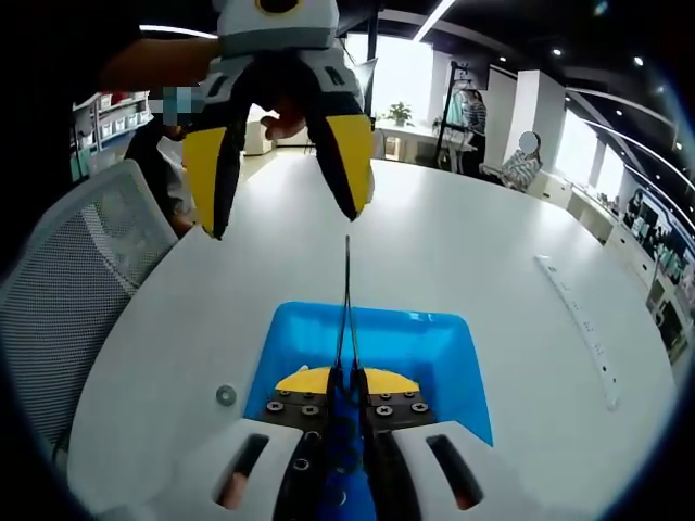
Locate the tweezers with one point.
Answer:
(348,303)

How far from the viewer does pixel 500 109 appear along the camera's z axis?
8.797 ft

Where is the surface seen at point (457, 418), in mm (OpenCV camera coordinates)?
(65, 92, 104)

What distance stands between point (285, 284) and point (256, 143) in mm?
4165

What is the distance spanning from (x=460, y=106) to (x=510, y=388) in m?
1.929

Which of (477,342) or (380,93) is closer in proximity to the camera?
(477,342)

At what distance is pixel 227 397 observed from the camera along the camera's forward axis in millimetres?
127

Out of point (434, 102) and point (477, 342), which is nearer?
point (477, 342)

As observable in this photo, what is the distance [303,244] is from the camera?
10.98 inches

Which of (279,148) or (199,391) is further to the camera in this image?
(279,148)

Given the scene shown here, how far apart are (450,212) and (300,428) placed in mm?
425

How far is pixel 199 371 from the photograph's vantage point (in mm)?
138

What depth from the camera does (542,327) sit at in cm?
19.1

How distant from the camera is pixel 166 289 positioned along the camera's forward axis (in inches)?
7.75

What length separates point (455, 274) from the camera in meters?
0.256

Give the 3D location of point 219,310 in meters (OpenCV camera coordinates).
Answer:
(-0.121, 0.043, 0.188)

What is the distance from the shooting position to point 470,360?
0.114 m

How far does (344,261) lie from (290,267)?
6.1 cm
